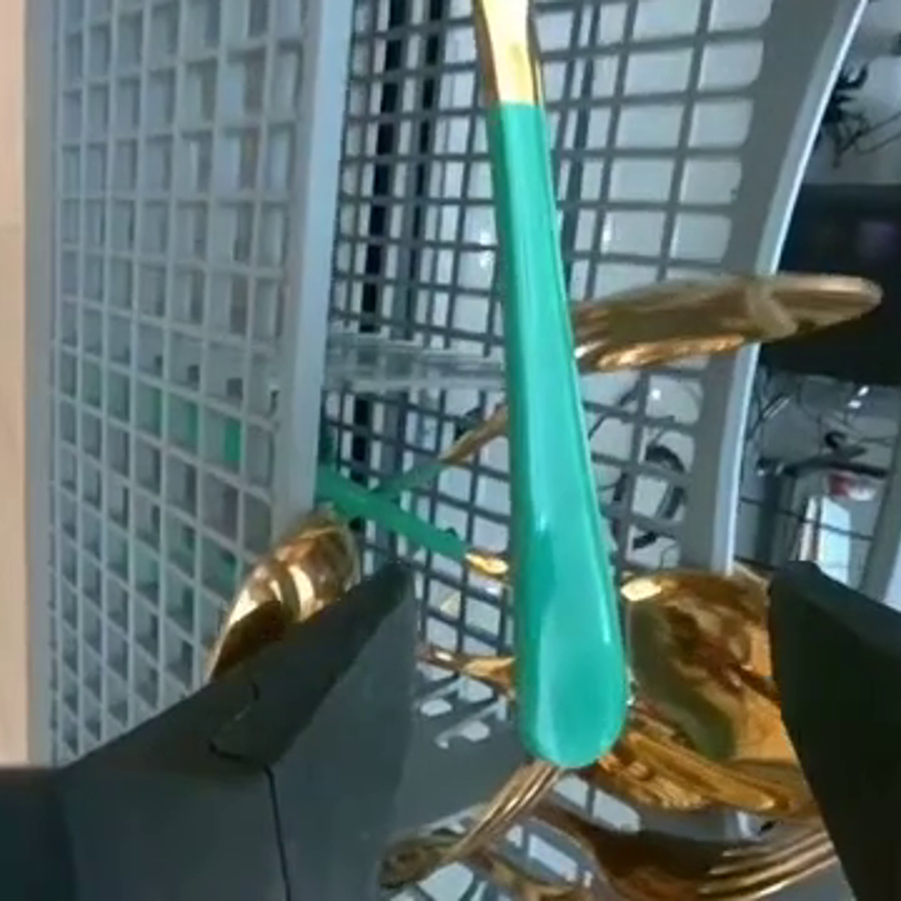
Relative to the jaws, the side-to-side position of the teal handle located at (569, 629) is 0.3 centimetres to the left.
